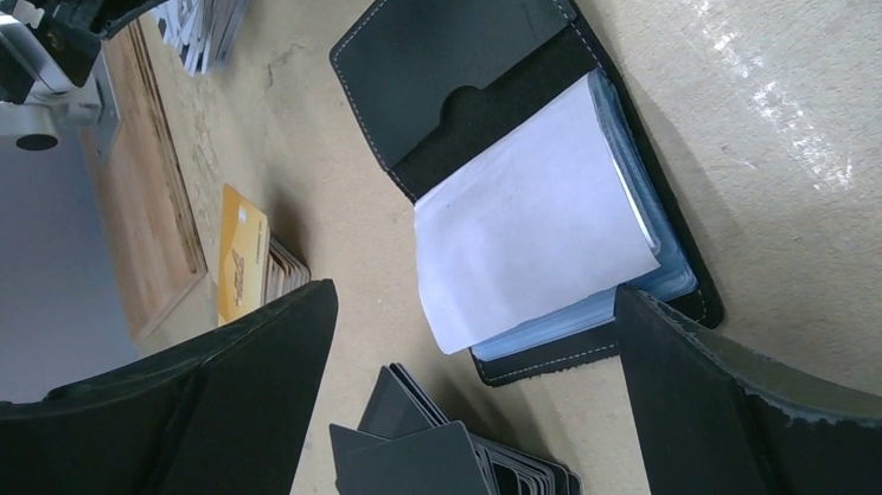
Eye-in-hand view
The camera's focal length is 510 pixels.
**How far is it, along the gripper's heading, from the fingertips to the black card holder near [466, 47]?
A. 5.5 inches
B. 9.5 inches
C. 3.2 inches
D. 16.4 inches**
C. 3.2 inches

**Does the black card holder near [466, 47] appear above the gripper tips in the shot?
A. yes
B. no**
A. yes

